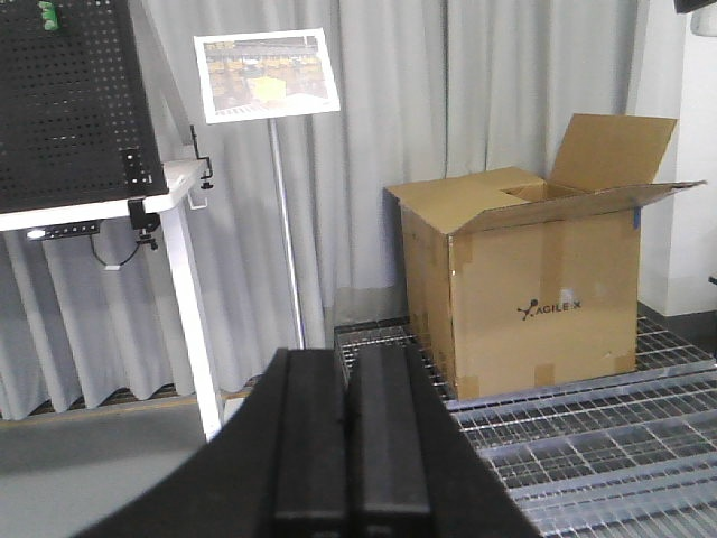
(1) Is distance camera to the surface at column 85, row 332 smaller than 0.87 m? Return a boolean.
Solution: False
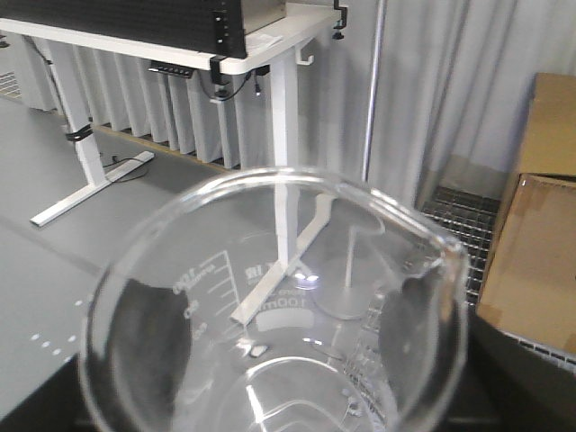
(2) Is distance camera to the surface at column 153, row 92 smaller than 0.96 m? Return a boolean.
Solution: False
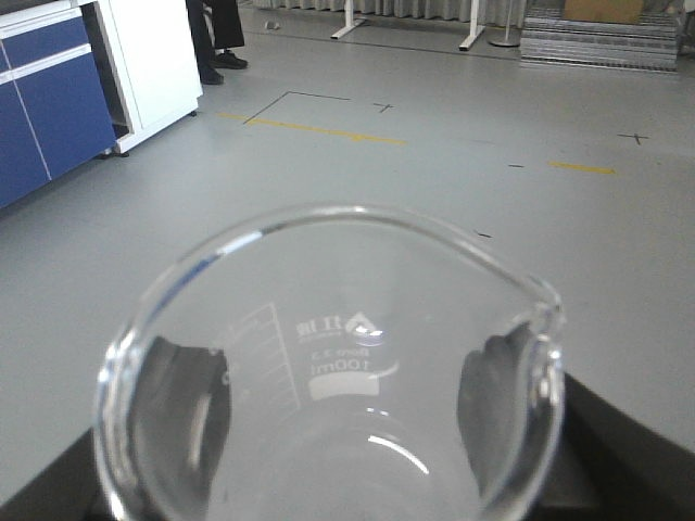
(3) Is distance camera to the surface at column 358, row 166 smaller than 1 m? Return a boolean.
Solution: False
